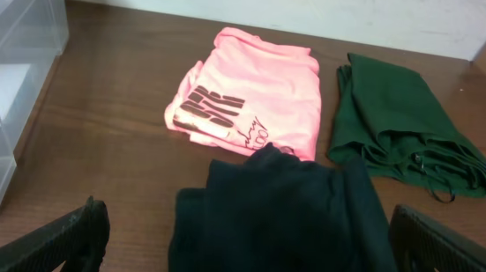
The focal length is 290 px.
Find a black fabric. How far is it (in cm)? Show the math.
Location: (282, 222)
Endpoints: (176, 212), (383, 212)
Size in pixels = 383 - 176 = 207 px
Real size: about 17.6 cm
Distance = focal length * real size / size in pixels = 290 * 17.6 / 207 = 24.7 cm
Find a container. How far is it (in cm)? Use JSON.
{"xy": [18, 25], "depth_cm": 27.6}
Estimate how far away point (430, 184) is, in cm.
32.3
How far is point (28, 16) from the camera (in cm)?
29.8
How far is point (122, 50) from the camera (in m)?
0.446
